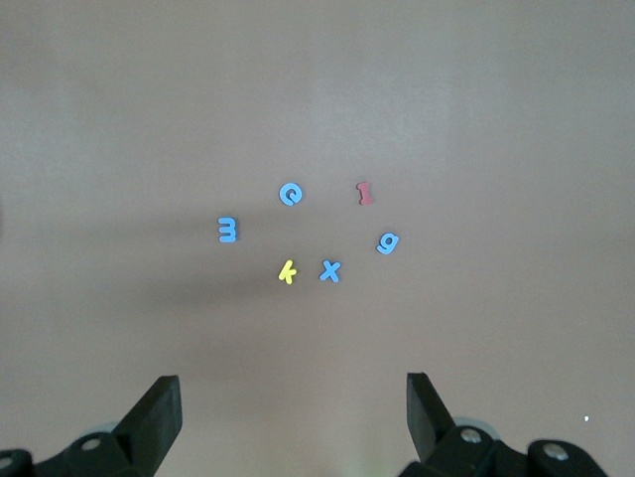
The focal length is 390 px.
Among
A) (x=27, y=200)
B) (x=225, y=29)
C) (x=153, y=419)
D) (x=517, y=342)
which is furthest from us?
(x=517, y=342)

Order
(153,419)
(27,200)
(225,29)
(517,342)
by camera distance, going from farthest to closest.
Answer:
(517,342) → (27,200) → (225,29) → (153,419)

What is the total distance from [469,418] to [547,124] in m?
0.484

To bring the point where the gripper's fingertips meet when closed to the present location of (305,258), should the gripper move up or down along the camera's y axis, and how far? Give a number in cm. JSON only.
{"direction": "up", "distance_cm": 3.1}

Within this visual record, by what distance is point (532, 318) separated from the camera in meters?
0.612

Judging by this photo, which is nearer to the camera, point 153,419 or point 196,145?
point 153,419

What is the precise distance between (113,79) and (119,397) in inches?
19.37

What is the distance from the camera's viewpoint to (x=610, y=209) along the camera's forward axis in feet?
1.898

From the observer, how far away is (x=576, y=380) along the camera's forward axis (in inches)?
25.01

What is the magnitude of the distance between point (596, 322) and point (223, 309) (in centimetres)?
59.9

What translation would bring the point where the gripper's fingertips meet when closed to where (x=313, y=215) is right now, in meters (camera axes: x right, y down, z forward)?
(0.001, -0.097, 0.409)

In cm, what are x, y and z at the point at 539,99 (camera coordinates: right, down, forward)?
(31.5, -20.1, 54.6)

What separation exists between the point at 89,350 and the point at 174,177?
0.312 m

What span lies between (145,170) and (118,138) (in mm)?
57

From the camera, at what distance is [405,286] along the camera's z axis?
59.8cm

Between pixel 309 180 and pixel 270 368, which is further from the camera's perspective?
pixel 270 368

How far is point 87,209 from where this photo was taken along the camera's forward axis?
0.564 meters

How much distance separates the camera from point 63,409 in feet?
2.052

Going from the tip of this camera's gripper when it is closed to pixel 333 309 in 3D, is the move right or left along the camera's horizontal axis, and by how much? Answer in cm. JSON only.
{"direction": "right", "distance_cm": 3.3}

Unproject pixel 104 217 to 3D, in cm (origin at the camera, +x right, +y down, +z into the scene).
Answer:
(-31.9, -3.4, 56.7)

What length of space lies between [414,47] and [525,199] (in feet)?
0.906

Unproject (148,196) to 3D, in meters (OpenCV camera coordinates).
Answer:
(-0.251, -0.064, 0.562)

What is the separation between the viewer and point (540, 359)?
0.627m

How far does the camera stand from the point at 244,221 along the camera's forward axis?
572 mm

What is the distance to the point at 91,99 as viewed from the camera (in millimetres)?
534

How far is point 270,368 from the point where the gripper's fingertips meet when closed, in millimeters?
484

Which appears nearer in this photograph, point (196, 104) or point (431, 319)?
point (196, 104)
